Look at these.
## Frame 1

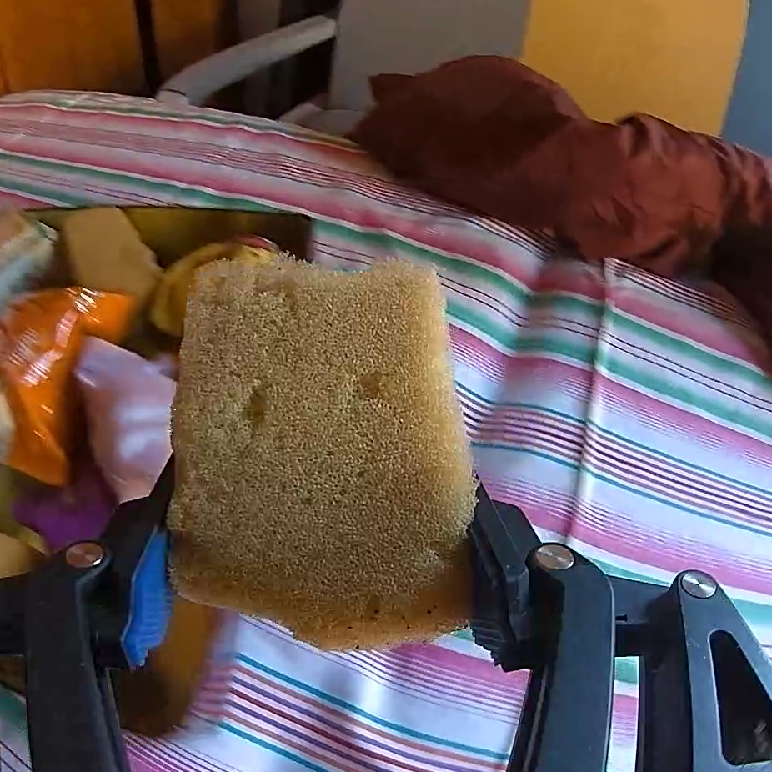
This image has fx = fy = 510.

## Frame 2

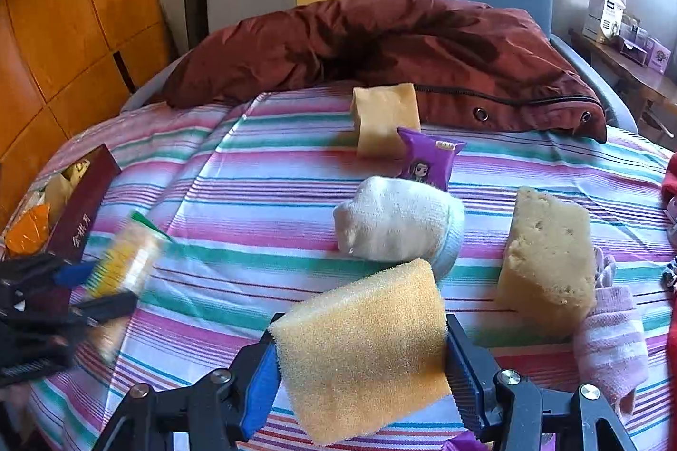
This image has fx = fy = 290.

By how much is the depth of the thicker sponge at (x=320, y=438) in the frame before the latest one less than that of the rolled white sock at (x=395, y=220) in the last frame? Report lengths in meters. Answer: 0.071
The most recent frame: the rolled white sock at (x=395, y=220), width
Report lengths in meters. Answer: 0.052
